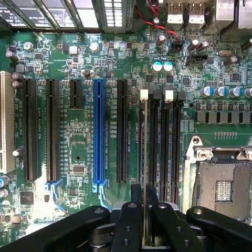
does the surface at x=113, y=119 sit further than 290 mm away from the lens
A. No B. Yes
A. No
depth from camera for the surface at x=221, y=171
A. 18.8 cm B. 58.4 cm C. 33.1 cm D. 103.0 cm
A. 18.8 cm
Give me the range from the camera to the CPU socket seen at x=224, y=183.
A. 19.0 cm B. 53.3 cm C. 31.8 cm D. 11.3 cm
A. 19.0 cm
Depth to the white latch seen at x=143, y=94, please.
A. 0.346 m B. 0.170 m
B. 0.170 m
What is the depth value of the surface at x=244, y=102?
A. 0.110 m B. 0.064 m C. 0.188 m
C. 0.188 m
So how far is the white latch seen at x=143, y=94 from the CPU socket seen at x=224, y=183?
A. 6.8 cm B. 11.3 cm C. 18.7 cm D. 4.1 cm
B. 11.3 cm
